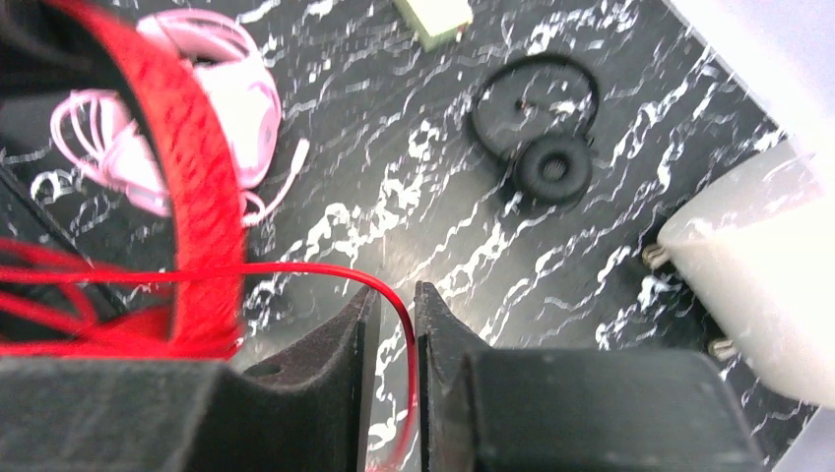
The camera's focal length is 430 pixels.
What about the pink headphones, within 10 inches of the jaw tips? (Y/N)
N.

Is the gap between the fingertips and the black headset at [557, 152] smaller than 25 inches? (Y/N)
Y.

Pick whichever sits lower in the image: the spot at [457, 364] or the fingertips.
The spot at [457, 364].

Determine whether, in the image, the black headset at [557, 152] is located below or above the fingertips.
Above.

